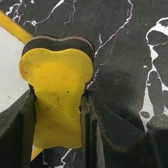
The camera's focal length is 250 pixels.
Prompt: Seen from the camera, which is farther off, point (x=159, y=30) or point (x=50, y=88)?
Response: That would be point (x=159, y=30).

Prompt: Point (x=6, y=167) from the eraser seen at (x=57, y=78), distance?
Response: Estimated: 6.5 cm.

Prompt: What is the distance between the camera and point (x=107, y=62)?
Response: Its depth is about 20.6 cm.

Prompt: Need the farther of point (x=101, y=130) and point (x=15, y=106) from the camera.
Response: Point (x=15, y=106) lies farther out.

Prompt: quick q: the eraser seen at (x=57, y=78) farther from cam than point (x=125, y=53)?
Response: no

